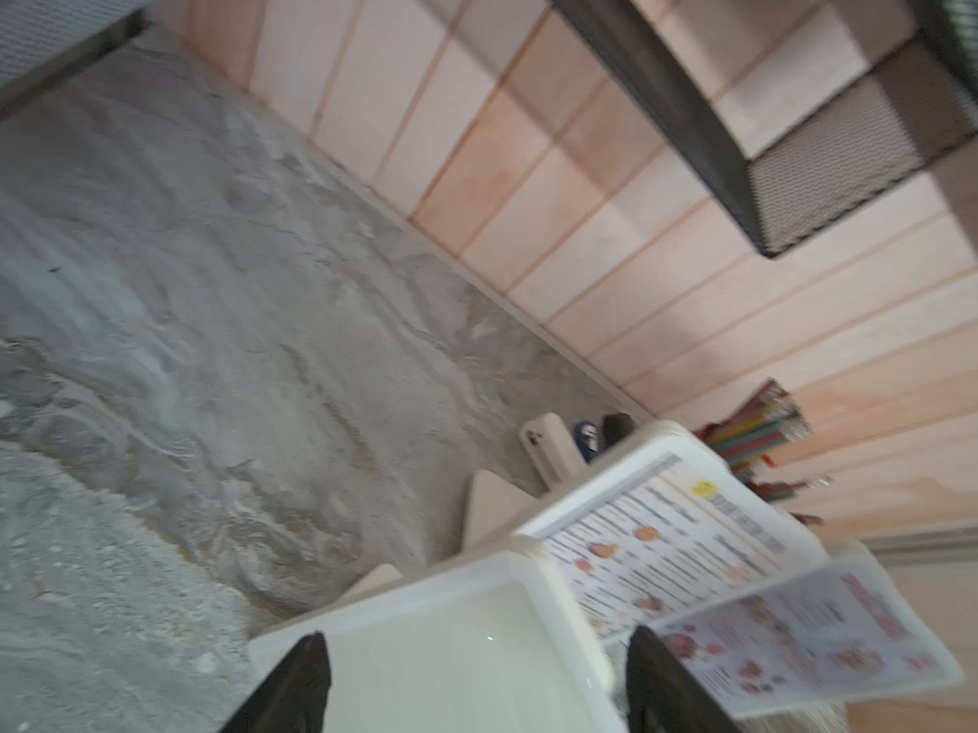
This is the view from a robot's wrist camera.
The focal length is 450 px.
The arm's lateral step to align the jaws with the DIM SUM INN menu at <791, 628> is 262 mm to the right.
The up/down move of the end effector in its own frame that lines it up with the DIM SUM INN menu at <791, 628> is 242 mm down.
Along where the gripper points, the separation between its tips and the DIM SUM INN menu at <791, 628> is 187 mm.
